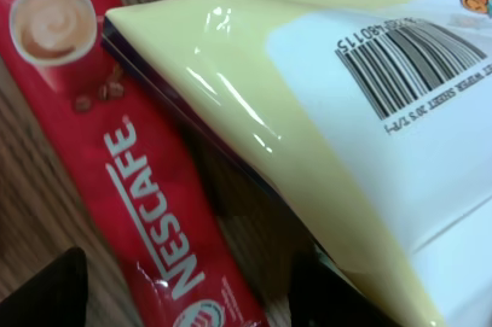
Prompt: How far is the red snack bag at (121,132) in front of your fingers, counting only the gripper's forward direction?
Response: 11 millimetres from the fingertips.

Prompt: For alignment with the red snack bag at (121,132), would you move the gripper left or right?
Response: It's left for the red snack bag at (121,132).

